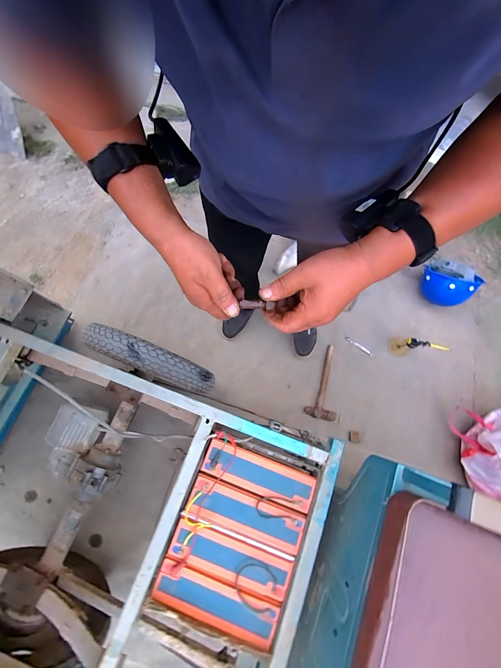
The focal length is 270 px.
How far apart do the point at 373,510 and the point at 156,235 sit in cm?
60.0

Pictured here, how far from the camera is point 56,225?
128.0 cm

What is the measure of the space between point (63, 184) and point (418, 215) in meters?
1.594

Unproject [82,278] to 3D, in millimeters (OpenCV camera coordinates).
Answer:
(-765, -252, 1221)

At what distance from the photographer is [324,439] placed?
1050mm

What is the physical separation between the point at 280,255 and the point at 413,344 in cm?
64.8

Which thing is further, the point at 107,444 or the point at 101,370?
the point at 107,444

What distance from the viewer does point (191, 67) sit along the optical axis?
198mm

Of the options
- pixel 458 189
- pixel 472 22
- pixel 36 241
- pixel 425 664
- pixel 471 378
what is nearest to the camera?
pixel 472 22

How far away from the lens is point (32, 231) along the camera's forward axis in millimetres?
1262

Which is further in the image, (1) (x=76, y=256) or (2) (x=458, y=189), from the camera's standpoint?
(1) (x=76, y=256)

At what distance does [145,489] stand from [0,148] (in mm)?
1657

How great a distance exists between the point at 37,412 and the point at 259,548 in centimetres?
108.2

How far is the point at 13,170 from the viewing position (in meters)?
1.269

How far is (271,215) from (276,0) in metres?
0.337

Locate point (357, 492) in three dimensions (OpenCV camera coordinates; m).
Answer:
(0.238, 0.352, 0.597)

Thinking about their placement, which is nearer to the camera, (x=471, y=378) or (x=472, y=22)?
(x=472, y=22)

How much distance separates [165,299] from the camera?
121.7cm

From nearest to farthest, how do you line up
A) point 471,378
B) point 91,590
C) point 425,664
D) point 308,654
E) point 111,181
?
point 111,181 < point 425,664 < point 308,654 < point 91,590 < point 471,378

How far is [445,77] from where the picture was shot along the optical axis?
0.163 metres

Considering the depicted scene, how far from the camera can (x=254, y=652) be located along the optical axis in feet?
1.700

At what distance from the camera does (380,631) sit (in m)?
0.383

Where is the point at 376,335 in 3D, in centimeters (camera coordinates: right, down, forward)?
(55.4, 0.7, 117.5)
